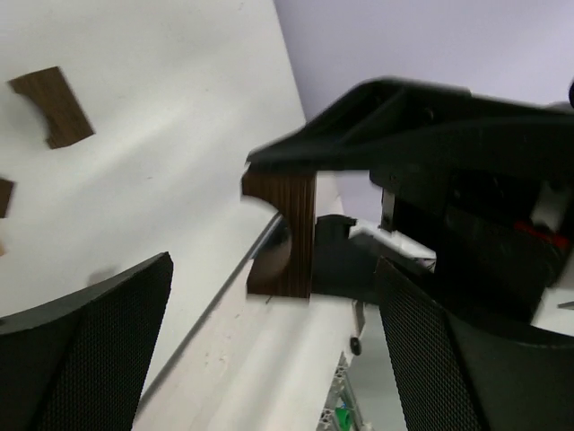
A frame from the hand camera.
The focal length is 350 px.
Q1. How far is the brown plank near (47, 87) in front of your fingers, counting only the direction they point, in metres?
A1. Looks like 0.174 metres.

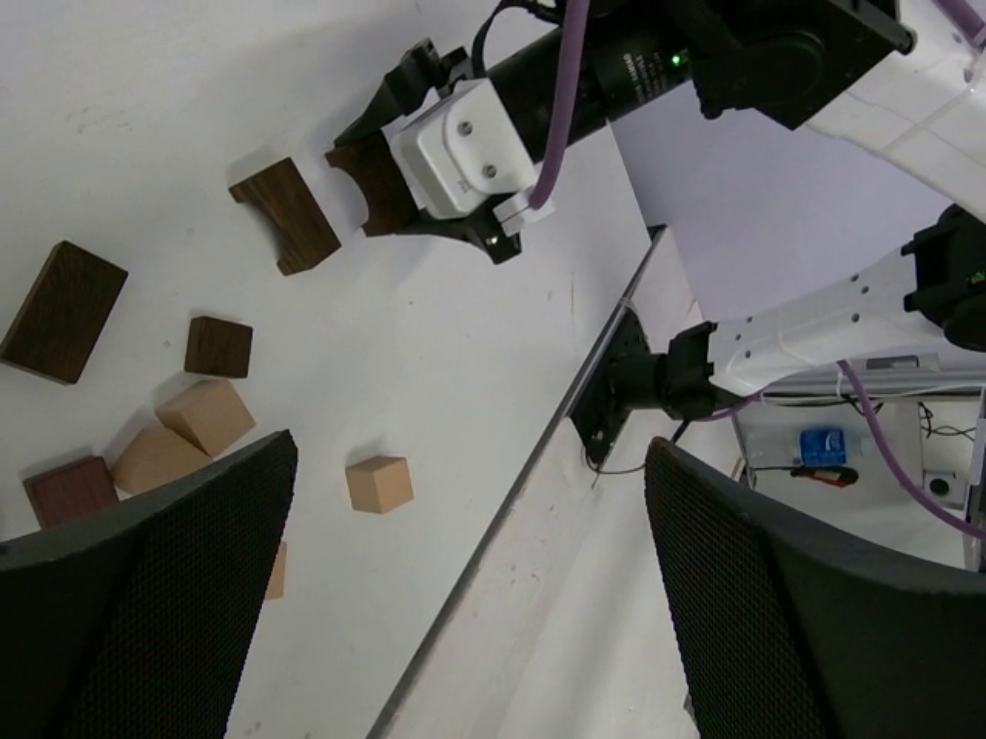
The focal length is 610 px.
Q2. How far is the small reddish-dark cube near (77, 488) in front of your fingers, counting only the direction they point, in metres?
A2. Looks like 0.046 metres.

